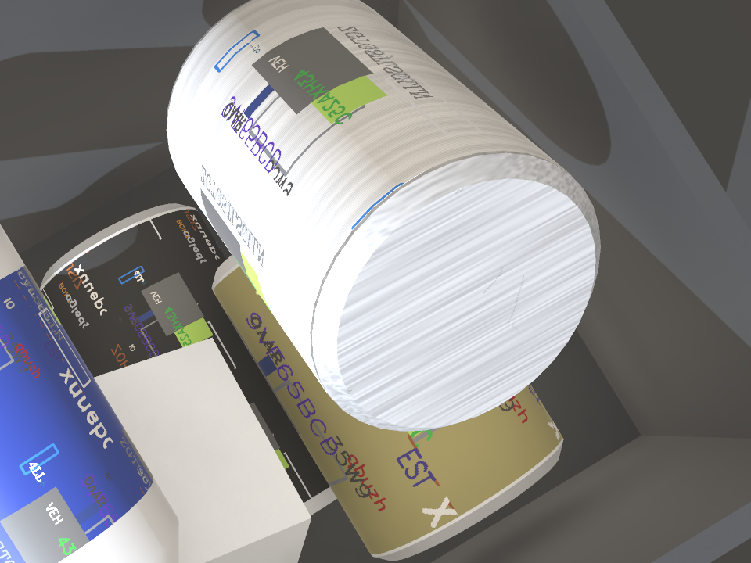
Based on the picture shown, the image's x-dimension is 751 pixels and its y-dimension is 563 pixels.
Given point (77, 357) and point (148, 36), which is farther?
point (148, 36)

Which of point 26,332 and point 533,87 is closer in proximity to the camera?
point 26,332

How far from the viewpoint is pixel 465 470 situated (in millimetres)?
379

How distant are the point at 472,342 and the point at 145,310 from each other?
0.576 ft

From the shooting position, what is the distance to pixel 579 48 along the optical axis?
0.988ft

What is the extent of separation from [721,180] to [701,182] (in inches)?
9.33

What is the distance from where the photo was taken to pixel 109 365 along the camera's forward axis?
0.43 meters

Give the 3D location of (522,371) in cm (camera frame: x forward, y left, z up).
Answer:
(30.0, -3.5, -2.2)

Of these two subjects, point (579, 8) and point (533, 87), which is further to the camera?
point (533, 87)

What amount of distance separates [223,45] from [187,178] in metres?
0.04

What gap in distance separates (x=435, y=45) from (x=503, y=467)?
0.16 meters

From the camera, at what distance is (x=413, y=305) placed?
273 mm

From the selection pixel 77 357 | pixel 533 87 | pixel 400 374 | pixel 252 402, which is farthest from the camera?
pixel 252 402

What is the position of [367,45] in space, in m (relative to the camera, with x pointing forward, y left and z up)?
(0.309, 0.002, 0.058)

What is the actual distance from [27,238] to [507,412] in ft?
0.69

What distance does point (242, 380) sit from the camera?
43.3cm

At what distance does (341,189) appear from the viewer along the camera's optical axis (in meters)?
0.27

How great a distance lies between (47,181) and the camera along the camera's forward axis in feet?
1.43

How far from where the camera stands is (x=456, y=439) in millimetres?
380

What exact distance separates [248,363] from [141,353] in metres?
0.04

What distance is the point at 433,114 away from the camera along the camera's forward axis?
0.914 feet

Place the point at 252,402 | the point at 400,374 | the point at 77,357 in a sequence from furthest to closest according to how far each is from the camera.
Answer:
the point at 252,402 > the point at 77,357 > the point at 400,374

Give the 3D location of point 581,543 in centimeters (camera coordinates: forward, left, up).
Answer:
(34.3, -5.6, -7.1)
